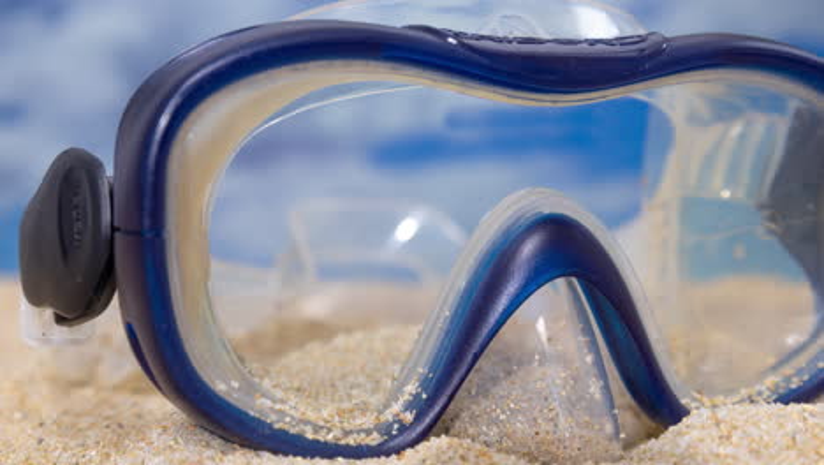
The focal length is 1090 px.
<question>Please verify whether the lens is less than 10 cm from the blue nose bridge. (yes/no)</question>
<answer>no</answer>
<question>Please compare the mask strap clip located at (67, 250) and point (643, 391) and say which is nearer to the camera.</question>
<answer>mask strap clip located at (67, 250)</answer>
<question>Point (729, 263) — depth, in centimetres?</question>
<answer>32.6</answer>
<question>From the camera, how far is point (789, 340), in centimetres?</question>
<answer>30.4</answer>
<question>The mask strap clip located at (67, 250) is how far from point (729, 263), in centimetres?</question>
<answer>19.3</answer>
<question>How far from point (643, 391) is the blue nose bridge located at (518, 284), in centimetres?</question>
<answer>4.8</answer>
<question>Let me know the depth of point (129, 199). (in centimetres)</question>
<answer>22.1</answer>
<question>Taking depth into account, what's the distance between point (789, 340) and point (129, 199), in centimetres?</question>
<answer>18.6</answer>
